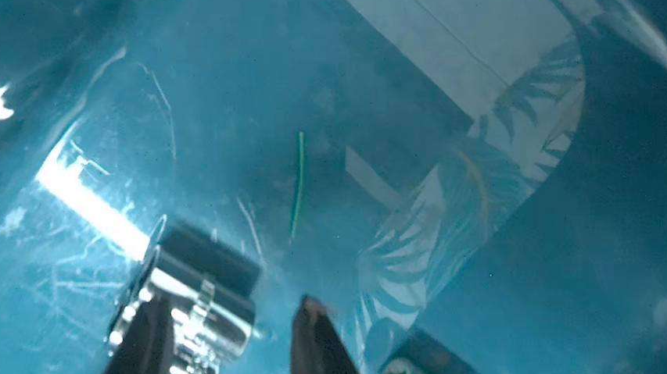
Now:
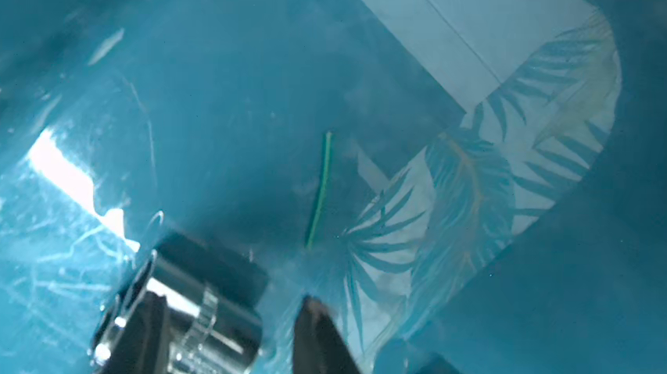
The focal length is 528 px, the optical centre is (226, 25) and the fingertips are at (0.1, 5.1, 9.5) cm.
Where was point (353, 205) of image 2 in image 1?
[332, 197]
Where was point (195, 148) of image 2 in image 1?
[188, 154]
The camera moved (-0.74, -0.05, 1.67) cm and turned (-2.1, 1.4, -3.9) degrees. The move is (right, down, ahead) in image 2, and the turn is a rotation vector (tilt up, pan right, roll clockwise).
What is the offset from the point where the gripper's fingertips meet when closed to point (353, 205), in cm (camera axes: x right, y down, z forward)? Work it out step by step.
Match in image 1: (332, 197)
Lens distortion: small
Corrected for the turn = (332, 197) rotated by (2.1, -1.4, 3.9) degrees = (306, 181)
Parallax in x = 306 - 353 = -47 px
Pixels from centre = 306 - 226 = 80 px
Depth = (focal length * move right - pixels from centre * move ahead) / parallax = (528 * (-0.74) - 80 * 1.67) / (-47) = (-390.72 - 133.6) / (-47) = -524.32 / (-47) = 11.2 cm
Right of the camera: about 2.7 cm
Down from the camera: about 3.6 cm
From the fingertips = (right, down, depth) - fingertips = (2.7, 3.6, 11.2) - (0.1, 5.1, 9.5) = (2.6, -1.5, 1.7) cm
Between the fingers? no
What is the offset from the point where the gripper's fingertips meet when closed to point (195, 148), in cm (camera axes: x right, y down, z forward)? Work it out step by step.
Match in image 1: (188, 154)
Lens distortion: small
Corrected for the turn = (188, 154) rotated by (2.1, -1.4, 3.9) degrees = (167, 131)
Parallax in x = 167 - 195 = -28 px
Pixels from centre = 167 - 226 = -59 px
Depth = (focal length * move right - pixels from centre * move ahead) / parallax = (528 * (-0.74) - (-59) * 1.67) / (-28) = (-390.72 - (-98.53)) / (-28) = -292.19 / (-28) = 10.4 cm
Right of the camera = (x - centre x) * depth / focal length = (195 - 226) * 10.4 / 528 = -0.6 cm
Down from the camera = (y - centre y) * depth / focal length = (148 - 25) * 10.4 / 528 = 2.4 cm
From the fingertips = (right, down, depth) - fingertips = (-0.6, 2.4, 10.4) - (0.1, 5.1, 9.5) = (-0.7, -2.7, 0.9) cm
Between the fingers? no
